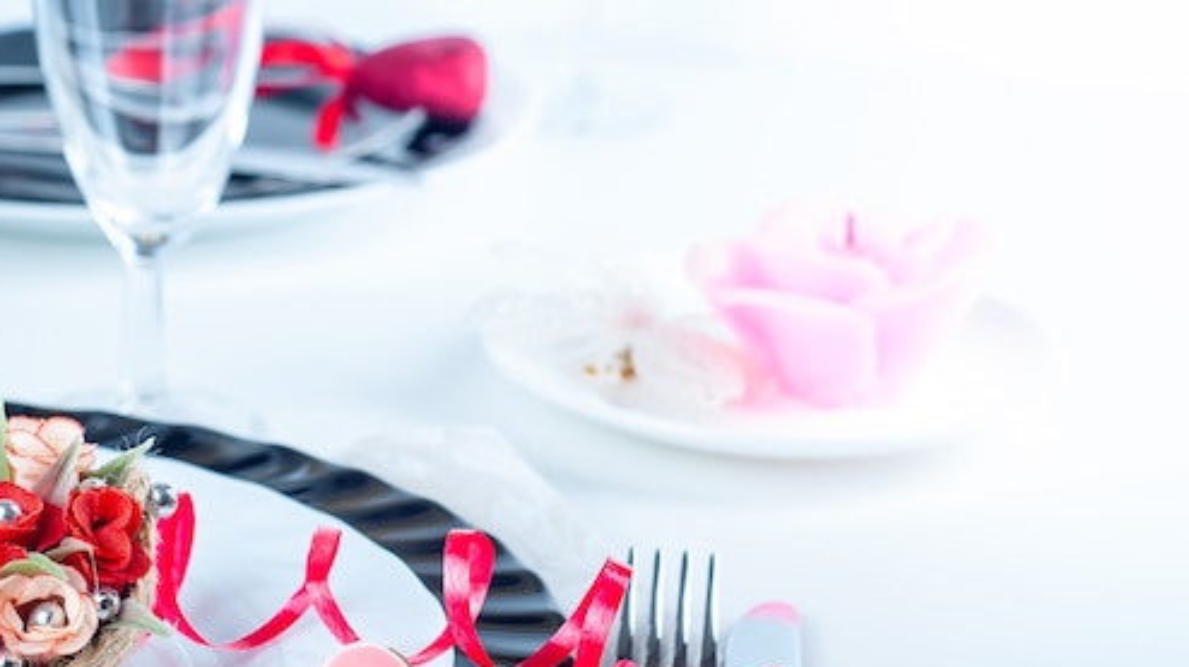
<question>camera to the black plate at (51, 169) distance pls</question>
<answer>47.3 in, roughly.</answer>
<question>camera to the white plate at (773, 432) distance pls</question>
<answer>40.8 in, roughly.</answer>
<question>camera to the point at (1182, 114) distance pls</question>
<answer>58.6 in, roughly.</answer>
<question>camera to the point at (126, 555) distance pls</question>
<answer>32.9 in, roughly.</answer>
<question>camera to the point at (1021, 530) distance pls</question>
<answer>40.5 in, roughly.</answer>
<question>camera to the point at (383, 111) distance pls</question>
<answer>51.5 in, roughly.</answer>
